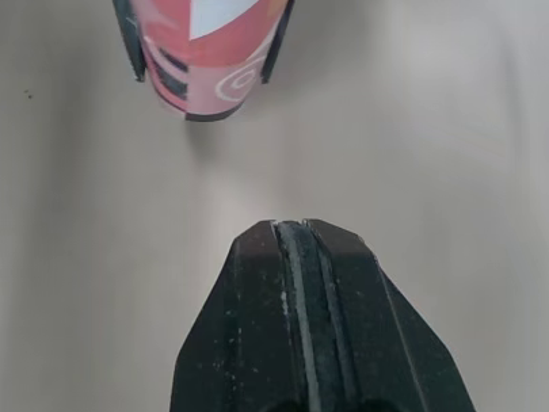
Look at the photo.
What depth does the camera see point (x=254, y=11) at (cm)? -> 14.9
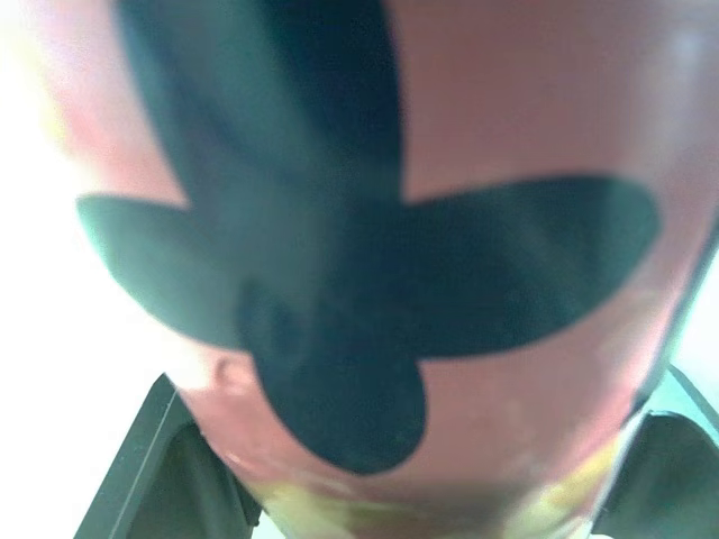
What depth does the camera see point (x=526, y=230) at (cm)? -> 5.8
